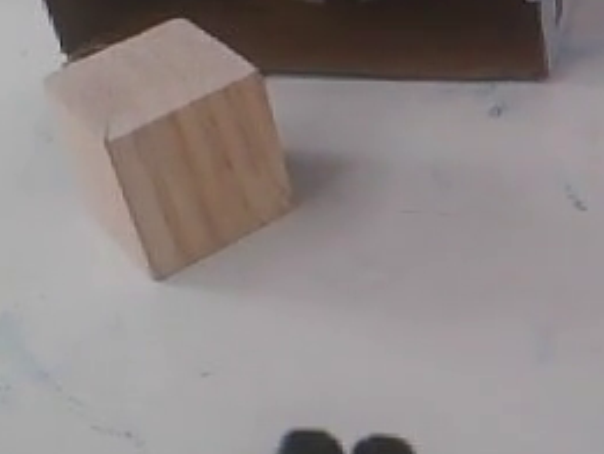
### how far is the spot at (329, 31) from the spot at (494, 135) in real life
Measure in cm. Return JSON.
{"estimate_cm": 11.8}

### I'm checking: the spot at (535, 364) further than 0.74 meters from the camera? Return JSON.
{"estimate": false}

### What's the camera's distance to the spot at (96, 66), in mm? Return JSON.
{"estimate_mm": 414}

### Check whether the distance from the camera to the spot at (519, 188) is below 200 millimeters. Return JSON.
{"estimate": false}

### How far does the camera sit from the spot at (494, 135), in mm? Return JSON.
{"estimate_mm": 439}

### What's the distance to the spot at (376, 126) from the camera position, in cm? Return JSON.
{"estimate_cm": 45.9}

